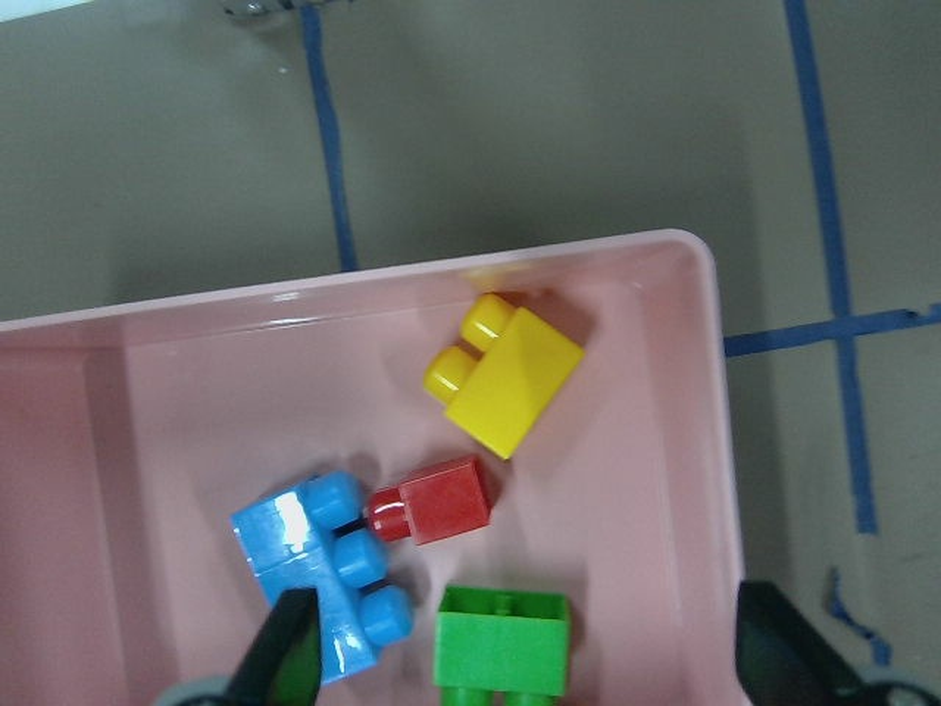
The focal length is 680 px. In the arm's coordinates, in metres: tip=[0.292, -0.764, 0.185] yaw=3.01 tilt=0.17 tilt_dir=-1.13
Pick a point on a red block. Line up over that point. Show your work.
Red block: at (443, 503)
Going straight down, the gripper lands at: (534, 475)
Error right in the image ~ -0.043 m
Error up in the image ~ -0.009 m
Image right, in the arm's axes = (cos(yaw), sin(yaw)) = (cos(3.01), sin(3.01)) = (-0.991, 0.131)
Image up, in the arm's axes = (-sin(yaw), cos(yaw)) = (-0.131, -0.991)
Move = error right * image right + error up * image up = -0.043 * (-0.991, 0.131) + (-0.009) * (-0.131, -0.991) = (0.044, 0.003) m
Target = tip + move = (0.292, -0.764) + (0.044, 0.003) = (0.336, -0.761) m
Length of the move = sqrt(0.044**2 + 0.003**2) = 0.044 m
Lined up before the move (within 0.02 m)? 0.044 >= 0.02, so no
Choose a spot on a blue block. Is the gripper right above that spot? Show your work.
Blue block: at (296, 547)
Going straight down, the gripper lands at: (534, 475)
Error right in the image ~ -0.115 m
Error up in the image ~ -0.028 m
Image right, in the arm's axes = (cos(yaw), sin(yaw)) = (cos(3.01), sin(3.01)) = (-0.991, 0.131)
Image up, in the arm's axes = (-sin(yaw), cos(yaw)) = (-0.131, -0.991)
Move = error right * image right + error up * image up = -0.115 * (-0.991, 0.131) + (-0.028) * (-0.131, -0.991) = (0.118, 0.013) m
Target = tip + move = (0.292, -0.764) + (0.118, 0.013) = (0.410, -0.751) m
Length of the move = sqrt(0.118**2 + 0.013**2) = 0.119 m
Lined up (within 0.02 m)? 0.119 >= 0.02, so no
